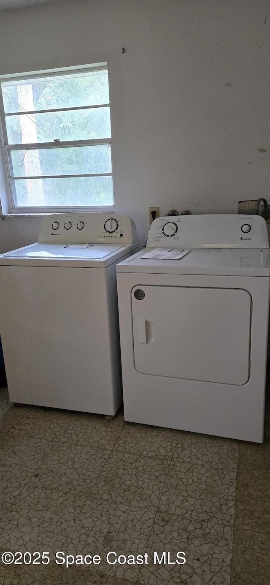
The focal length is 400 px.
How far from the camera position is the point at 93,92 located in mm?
2537

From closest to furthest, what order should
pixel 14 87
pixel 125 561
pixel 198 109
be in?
1. pixel 125 561
2. pixel 198 109
3. pixel 14 87

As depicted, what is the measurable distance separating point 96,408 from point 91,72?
2.03 metres

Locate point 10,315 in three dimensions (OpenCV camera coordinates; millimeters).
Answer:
(-681, 127, 2178)

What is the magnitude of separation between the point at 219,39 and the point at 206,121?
418mm

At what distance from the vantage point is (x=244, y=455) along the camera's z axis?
1.79m

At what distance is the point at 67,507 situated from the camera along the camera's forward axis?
5.13 ft

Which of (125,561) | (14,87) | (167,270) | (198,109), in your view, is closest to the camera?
(125,561)

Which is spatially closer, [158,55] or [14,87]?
[158,55]

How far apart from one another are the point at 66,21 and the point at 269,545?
2842 millimetres

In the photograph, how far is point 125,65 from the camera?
2355 millimetres

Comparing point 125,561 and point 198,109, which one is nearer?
point 125,561

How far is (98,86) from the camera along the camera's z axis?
2521 millimetres

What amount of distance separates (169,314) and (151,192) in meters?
0.98

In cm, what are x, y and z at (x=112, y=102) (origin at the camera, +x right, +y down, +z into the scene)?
(-14, -116, 244)

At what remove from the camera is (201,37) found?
220 cm

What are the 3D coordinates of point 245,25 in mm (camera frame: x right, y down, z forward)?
(585, -1411, 2107)

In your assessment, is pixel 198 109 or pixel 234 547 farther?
pixel 198 109

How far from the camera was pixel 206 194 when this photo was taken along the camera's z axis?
2396mm

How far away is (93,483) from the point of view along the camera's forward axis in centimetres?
168

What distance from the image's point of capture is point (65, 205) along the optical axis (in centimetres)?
279

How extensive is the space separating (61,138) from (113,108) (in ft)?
1.49

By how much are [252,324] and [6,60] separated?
2.29m
